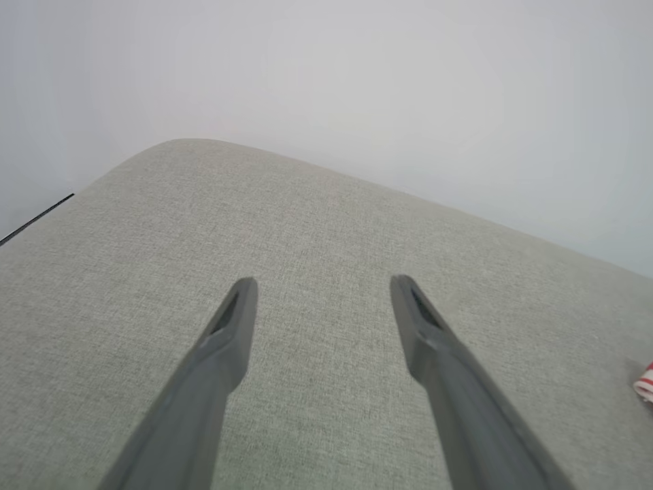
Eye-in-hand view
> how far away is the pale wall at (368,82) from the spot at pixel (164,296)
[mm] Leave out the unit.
410
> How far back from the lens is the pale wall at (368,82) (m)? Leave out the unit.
0.473
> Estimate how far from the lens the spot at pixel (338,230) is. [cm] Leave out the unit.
29.4
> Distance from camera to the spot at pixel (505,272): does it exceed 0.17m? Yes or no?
Yes
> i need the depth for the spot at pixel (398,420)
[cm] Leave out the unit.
18.5
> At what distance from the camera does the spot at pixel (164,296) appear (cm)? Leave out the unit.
20.9
